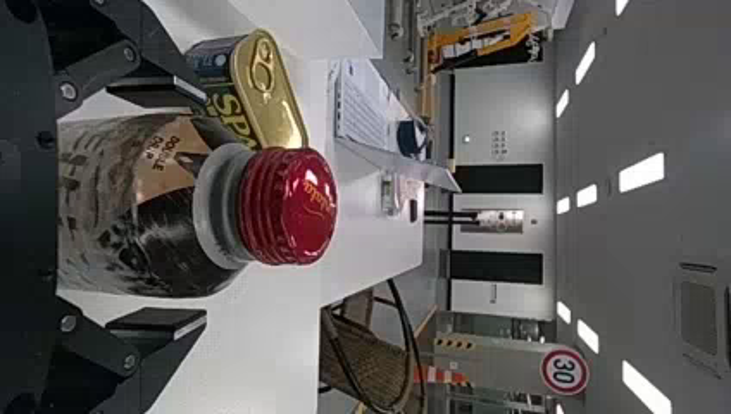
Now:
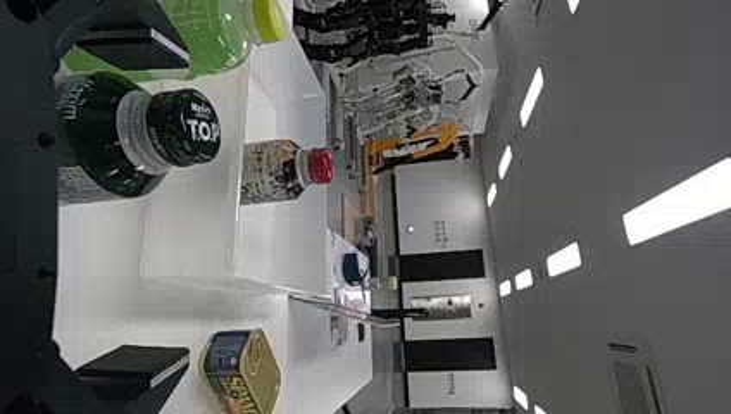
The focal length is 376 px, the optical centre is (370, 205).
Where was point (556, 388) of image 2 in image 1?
[605, 306]
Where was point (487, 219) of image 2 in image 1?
[552, 132]
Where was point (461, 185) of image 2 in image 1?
[528, 94]
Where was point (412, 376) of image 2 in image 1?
[456, 283]
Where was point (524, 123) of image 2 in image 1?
[620, 11]
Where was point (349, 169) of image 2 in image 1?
[406, 62]
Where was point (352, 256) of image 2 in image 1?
[409, 124]
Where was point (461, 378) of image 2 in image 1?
[504, 289]
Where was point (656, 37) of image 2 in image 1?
out of view
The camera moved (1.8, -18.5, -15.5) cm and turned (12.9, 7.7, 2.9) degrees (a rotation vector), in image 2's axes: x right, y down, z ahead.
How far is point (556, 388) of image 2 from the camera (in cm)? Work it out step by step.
In image 1: (605, 306)
Lens distortion: small
With the camera's turn undone = (605, 306) rotated by (-12.9, -7.7, -2.9) degrees = (563, 381)
Disparity in x = 563 - 556 = 7 px, too small to triangulate
Depth by eye ≈ 494.3 cm
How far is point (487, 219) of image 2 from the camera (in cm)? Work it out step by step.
In image 1: (552, 132)
Lens distortion: small
With the camera's turn undone = (552, 132) rotated by (-12.9, -7.7, -2.9) degrees = (489, 212)
Disparity in y = 212 - 219 = -7 px, too small to triangulate
Depth by eye ≈ 830.6 cm
